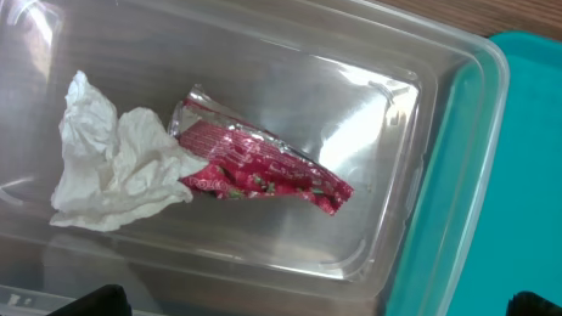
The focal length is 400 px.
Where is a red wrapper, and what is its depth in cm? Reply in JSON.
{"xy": [258, 168], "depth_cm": 25.9}
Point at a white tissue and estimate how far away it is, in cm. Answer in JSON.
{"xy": [128, 162], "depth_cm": 23.8}
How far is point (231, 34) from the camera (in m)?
0.279
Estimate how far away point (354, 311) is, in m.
0.317
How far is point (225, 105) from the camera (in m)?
0.285
